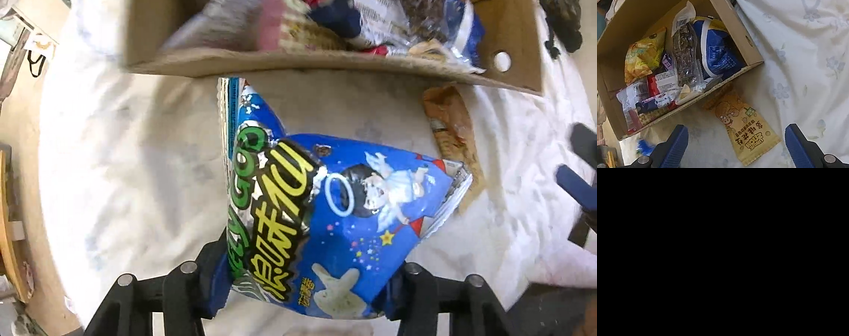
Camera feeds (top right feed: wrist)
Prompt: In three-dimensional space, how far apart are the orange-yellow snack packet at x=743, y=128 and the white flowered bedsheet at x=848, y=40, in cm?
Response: approximately 17.6cm

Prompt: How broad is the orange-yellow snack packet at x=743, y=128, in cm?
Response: approximately 5.1cm

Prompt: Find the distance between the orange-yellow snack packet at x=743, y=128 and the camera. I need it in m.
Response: approximately 0.206m

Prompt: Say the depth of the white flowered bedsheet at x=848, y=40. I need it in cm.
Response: approximately 16.0cm

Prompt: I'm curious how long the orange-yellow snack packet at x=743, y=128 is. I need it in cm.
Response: approximately 9.6cm

